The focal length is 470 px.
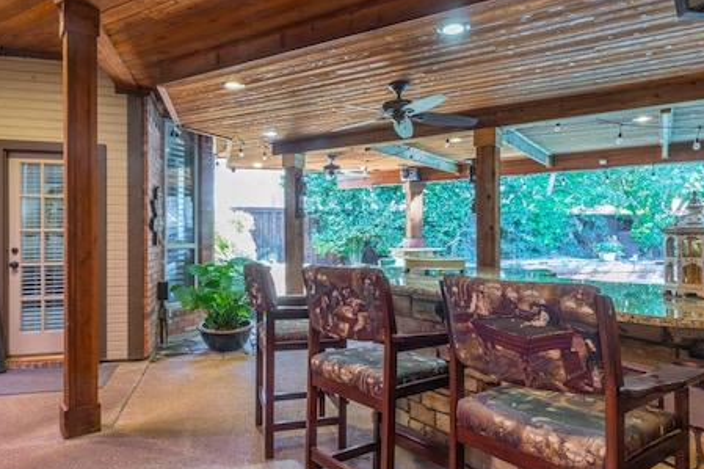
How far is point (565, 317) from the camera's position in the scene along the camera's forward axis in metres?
1.12

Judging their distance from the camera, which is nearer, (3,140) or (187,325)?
(3,140)

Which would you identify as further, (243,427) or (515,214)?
(515,214)

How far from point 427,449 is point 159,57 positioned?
3485mm

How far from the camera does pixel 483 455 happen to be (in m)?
2.23

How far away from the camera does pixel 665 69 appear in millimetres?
3773

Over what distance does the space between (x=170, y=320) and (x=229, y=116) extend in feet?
8.06

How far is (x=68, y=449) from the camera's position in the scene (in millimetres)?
2586

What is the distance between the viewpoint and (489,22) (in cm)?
288

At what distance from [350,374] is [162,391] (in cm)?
237

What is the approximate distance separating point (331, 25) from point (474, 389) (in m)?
2.39

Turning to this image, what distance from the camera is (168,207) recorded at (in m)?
5.48

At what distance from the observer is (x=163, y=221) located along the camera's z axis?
5194 mm

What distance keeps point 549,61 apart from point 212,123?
3427 mm

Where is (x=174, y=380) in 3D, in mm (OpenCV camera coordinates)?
(-1491, 1227, 3912)

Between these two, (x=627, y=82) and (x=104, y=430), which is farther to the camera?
(x=627, y=82)

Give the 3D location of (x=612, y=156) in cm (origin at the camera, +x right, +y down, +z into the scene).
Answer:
(383, -115, 702)

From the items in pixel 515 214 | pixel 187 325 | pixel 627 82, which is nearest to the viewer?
pixel 627 82

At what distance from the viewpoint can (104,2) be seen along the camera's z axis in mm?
2752

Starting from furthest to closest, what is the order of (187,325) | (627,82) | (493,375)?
(187,325) > (627,82) > (493,375)

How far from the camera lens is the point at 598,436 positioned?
118cm

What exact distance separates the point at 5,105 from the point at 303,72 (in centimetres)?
275

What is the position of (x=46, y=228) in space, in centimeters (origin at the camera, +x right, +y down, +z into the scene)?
(-283, -6, 431)
